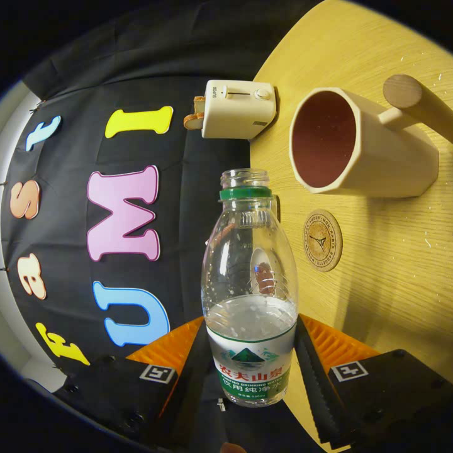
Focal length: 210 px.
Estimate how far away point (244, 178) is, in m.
0.110
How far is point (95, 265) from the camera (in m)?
0.563
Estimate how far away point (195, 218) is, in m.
0.650
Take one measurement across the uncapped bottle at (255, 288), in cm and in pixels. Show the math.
True span: about 5.5 cm
Edges: (201, 288), (297, 288)
Apparent span = 297 - 201 = 96 px
